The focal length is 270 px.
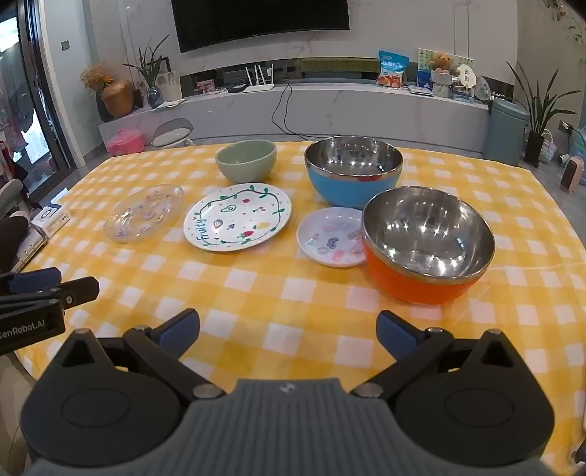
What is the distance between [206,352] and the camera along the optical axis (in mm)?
226

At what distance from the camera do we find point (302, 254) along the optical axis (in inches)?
12.03

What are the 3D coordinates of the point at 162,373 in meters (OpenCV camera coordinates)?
(-0.035, 0.035, 0.064)

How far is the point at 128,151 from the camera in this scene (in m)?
1.782

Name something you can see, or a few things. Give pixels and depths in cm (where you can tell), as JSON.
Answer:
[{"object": "glass door", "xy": [33, 121]}, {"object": "small plate", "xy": [330, 241], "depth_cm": 31.2}, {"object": "blue bowl", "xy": [352, 173]}, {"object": "orange steel bowl", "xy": [429, 234], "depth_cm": 24.7}]

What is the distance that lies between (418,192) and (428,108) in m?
1.467

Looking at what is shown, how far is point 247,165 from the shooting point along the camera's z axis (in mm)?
377

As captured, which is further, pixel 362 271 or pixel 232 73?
pixel 232 73

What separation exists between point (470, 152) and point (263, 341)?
5.786 ft

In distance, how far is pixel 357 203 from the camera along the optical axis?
322mm

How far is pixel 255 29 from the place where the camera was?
1350 millimetres

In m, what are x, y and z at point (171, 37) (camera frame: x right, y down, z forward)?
(-0.900, -1.597, 1.487)

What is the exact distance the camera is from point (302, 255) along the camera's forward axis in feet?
0.998

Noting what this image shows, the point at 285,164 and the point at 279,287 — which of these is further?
the point at 285,164

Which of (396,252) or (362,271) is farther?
(362,271)

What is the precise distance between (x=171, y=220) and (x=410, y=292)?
0.335 meters

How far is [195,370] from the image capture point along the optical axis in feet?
0.699

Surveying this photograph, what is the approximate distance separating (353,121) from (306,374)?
1.609 meters
